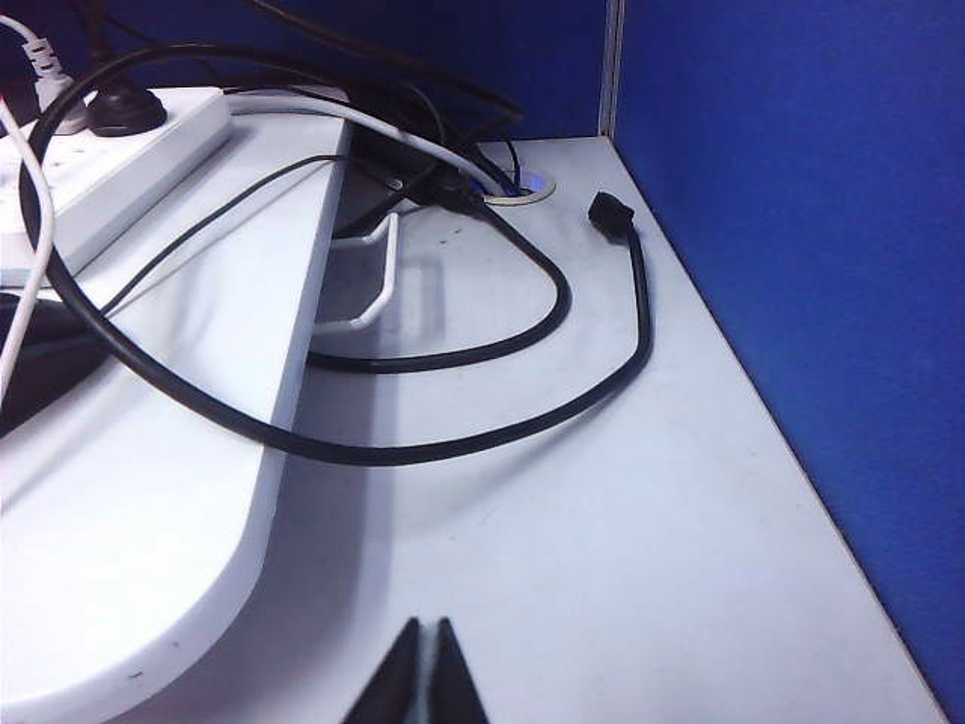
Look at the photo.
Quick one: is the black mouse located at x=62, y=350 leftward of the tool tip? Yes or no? Yes
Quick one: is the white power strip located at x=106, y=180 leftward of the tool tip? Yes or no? Yes
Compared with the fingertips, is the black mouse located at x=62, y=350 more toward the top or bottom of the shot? Top
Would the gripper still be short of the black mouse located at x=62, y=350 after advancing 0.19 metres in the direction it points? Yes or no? No
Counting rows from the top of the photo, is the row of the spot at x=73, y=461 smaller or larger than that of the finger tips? Smaller
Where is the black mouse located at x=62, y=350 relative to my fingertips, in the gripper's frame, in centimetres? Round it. Left 13 centimetres; down 3 centimetres; forward 13 centimetres
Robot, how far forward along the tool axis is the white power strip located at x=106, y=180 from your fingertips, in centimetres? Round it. 24 centimetres
